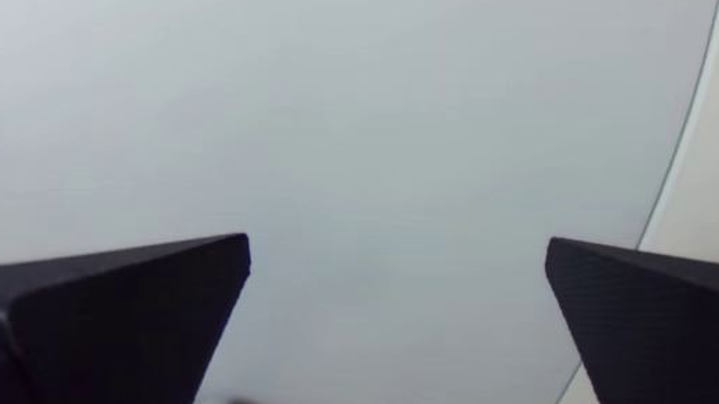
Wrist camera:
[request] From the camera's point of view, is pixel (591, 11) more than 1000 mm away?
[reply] No
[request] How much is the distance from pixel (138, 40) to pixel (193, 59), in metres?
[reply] Around 0.052 m
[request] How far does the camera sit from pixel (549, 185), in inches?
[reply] Around 18.6 in
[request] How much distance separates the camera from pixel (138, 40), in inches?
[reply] Around 13.8 in
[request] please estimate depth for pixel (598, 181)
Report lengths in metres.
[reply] Around 0.482 m
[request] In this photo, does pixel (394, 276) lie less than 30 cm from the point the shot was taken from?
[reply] No
